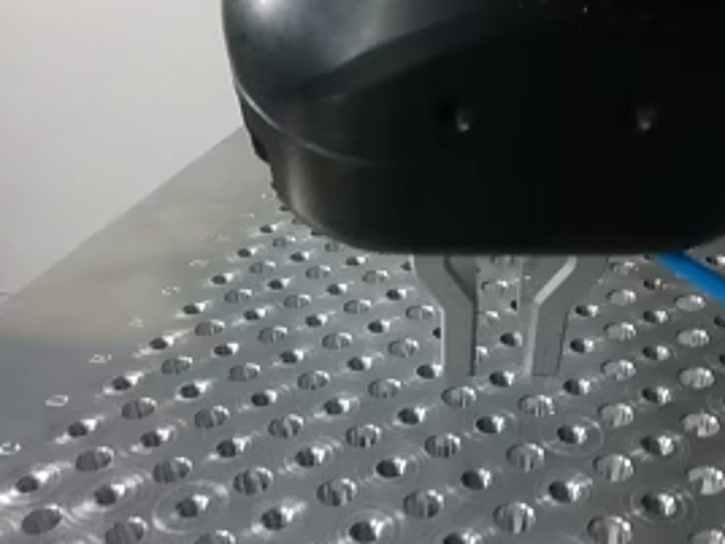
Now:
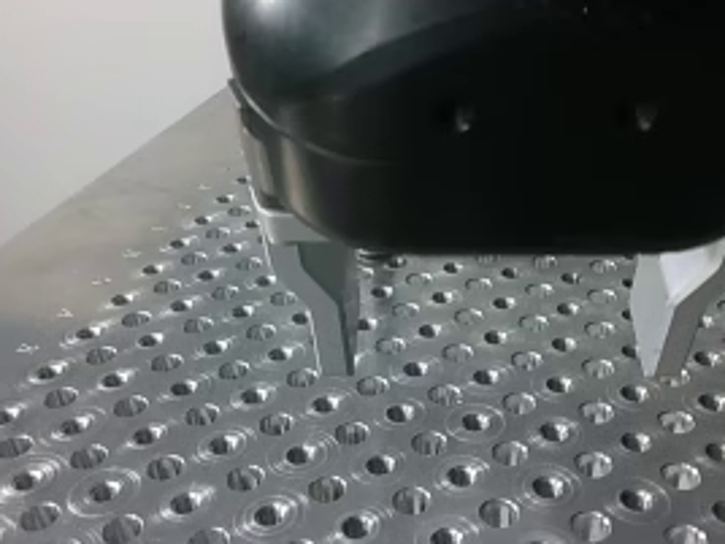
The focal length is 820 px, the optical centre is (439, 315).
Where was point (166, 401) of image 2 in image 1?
[247, 412]
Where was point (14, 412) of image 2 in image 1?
[92, 424]
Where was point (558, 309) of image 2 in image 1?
[645, 316]
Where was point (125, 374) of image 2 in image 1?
[203, 385]
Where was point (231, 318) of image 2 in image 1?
[305, 326]
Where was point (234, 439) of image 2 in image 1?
[320, 452]
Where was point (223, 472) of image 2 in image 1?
[312, 485]
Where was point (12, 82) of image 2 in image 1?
[51, 102]
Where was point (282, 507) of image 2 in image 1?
[378, 523]
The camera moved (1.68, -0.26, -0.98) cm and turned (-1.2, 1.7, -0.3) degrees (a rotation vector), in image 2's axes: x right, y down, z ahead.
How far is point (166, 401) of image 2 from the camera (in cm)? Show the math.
In image 1: (247, 412)
Lens distortion: small
With the camera's turn undone = (247, 412) rotated by (1.2, -1.7, 0.3) degrees = (221, 394)
Disparity in x = 221 - 166 = 55 px
Pixels from centre = 221 - 439 = -218 px
Depth = (focal length * move right - pixels from centre * move ahead) / disparity = (820 * 1.68 - (-218) * (-0.98)) / 55 = (1377.6 - 213.64) / 55 = 1163.96 / 55 = 21.2 cm
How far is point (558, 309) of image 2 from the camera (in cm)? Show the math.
In image 1: (645, 316)
Lens distortion: small
With the camera's turn undone = (645, 316) rotated by (1.2, -1.7, 0.3) degrees = (619, 300)
Disparity in x = 619 - 558 = 61 px
Pixels from centre = 619 - 439 = 180 px
Depth = (focal length * move right - pixels from centre * move ahead) / disparity = (820 * 1.68 - 180 * (-0.98)) / 61 = (1377.6 - (-176.4)) / 61 = 1554 / 61 = 25.5 cm
